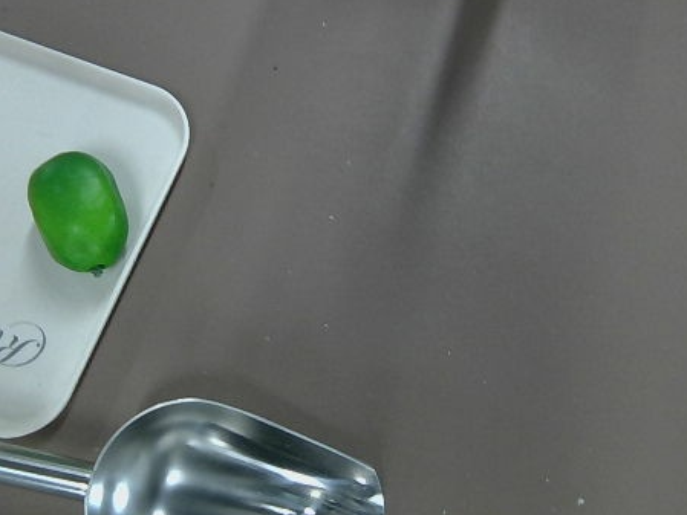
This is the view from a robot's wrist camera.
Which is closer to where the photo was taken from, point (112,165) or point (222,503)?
point (222,503)
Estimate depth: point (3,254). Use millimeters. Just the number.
401
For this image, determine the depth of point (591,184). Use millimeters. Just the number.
429
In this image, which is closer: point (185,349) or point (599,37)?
point (185,349)
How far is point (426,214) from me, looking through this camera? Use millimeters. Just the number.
420
